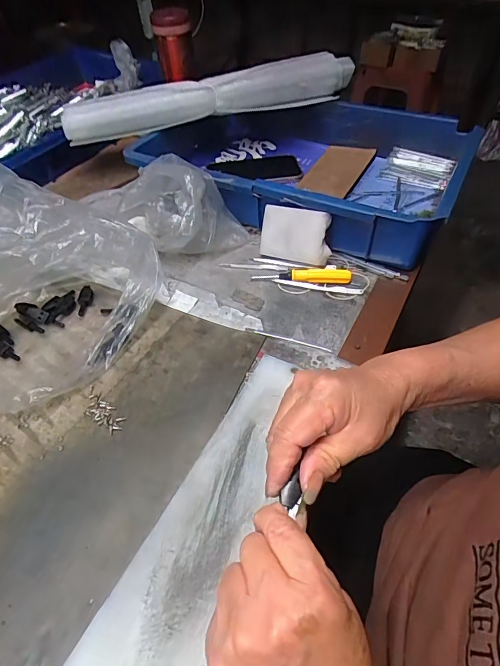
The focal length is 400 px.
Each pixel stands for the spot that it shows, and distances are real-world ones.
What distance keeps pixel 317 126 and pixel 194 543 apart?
0.610 meters

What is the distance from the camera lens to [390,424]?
257mm

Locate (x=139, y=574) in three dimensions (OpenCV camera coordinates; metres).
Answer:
(-0.077, 0.168, 0.278)

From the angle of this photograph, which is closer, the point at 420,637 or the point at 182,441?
the point at 420,637

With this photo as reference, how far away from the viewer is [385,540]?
376 millimetres

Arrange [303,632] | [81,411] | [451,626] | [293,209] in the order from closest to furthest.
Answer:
[303,632] < [451,626] < [81,411] < [293,209]

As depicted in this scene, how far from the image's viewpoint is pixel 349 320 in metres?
0.433

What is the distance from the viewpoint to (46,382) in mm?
392

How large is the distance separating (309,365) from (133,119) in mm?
430

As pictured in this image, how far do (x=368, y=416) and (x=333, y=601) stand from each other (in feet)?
0.326

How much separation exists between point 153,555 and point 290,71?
0.616 meters

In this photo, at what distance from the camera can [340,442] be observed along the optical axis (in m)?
0.243

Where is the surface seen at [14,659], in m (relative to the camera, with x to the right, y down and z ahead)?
(-0.150, 0.208, 0.255)

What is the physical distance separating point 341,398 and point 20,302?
39.3cm

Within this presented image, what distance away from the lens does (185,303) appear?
0.463 meters

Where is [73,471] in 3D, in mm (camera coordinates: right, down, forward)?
(-147, 116, 336)

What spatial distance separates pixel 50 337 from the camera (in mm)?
429

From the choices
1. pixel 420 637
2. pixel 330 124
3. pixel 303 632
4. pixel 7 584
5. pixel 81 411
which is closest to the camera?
pixel 303 632

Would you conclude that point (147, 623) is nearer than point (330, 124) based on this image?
Yes

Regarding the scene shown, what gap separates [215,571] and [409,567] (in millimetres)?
148

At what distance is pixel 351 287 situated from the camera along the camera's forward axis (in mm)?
463

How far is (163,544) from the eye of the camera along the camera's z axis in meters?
0.290

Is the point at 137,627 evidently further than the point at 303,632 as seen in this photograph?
Yes
